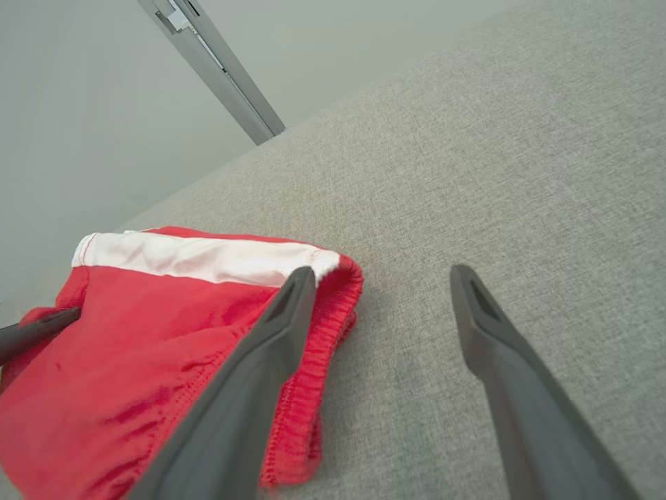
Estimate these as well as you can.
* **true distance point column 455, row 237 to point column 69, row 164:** 77.0 cm
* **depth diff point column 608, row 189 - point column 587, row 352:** 2.6 cm
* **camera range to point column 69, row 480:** 15.9 cm
